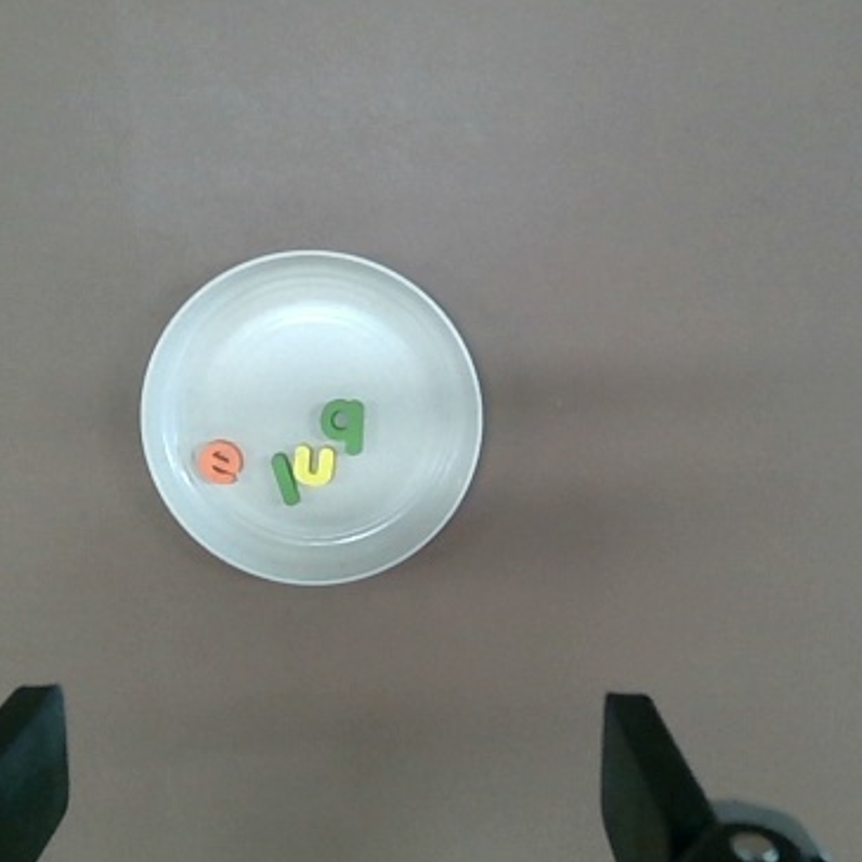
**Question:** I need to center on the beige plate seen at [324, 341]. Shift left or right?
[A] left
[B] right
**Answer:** [A] left

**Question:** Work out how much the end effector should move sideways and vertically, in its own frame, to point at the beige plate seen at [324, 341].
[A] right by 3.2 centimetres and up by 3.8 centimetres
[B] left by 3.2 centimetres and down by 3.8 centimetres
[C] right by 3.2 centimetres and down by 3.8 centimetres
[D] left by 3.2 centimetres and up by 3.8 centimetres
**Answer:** [D] left by 3.2 centimetres and up by 3.8 centimetres

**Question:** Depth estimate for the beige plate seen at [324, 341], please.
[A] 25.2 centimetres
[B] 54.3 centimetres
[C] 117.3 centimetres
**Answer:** [B] 54.3 centimetres

